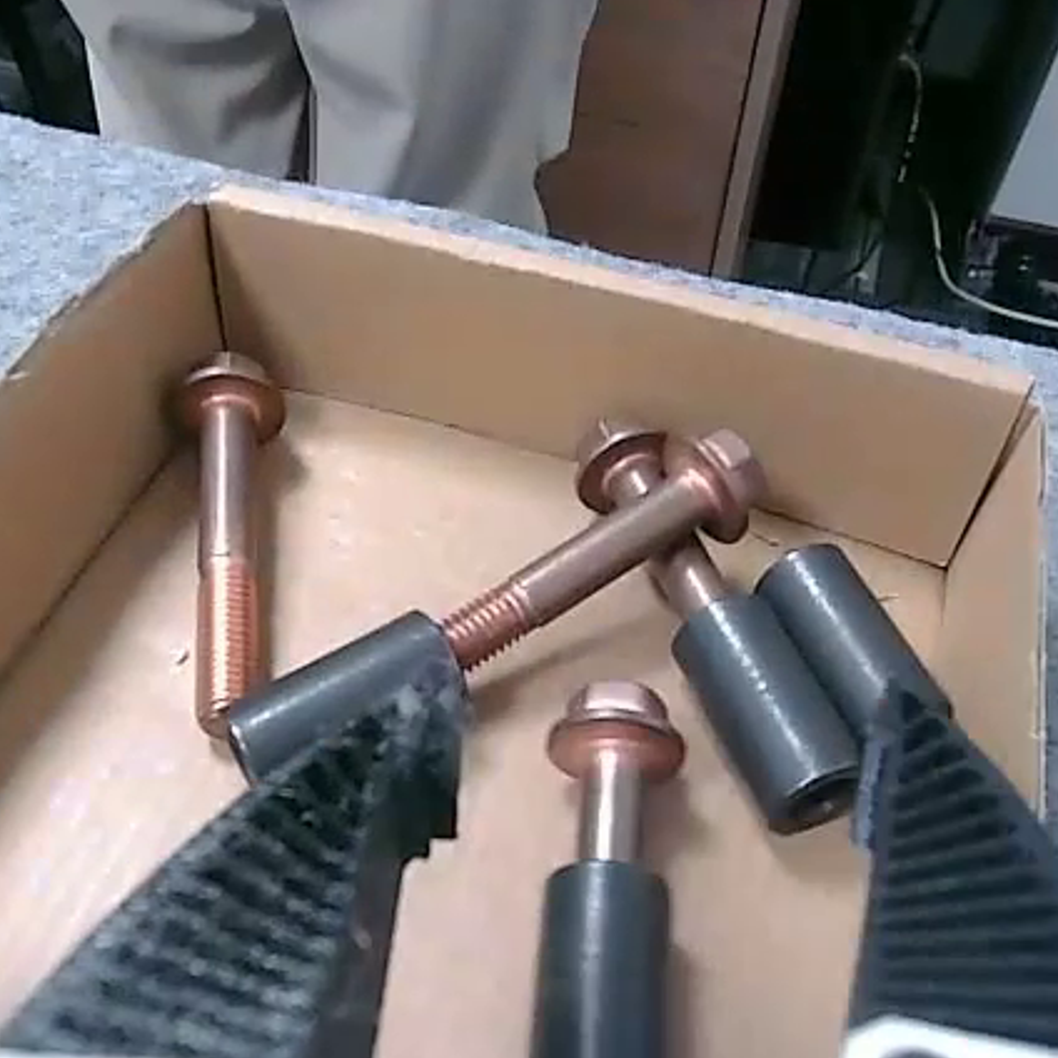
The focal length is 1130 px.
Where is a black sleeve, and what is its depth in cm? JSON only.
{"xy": [602, 954], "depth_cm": 14.7}
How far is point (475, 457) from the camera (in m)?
0.225
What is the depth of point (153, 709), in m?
0.185
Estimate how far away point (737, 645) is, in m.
0.181
